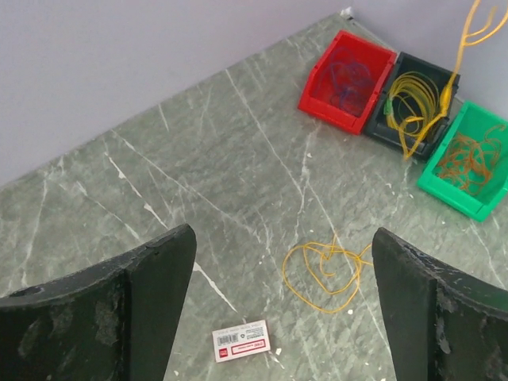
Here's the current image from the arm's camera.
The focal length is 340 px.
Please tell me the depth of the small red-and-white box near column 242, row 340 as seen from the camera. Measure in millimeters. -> 433 millimeters
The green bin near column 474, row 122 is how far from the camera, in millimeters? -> 610 millimeters
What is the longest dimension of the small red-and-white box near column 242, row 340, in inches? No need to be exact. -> 3 inches
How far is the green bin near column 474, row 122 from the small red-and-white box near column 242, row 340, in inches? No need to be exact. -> 21 inches
